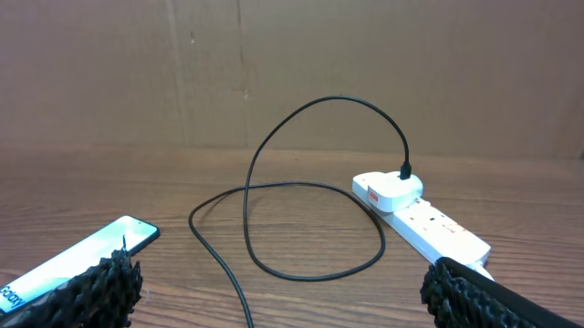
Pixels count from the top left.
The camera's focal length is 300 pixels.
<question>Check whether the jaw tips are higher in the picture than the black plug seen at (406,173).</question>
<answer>no</answer>
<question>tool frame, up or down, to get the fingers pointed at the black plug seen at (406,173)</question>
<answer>down</answer>
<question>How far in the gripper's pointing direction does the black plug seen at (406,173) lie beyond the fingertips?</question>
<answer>11 inches</answer>
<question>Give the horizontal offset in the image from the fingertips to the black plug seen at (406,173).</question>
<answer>6 inches right</answer>
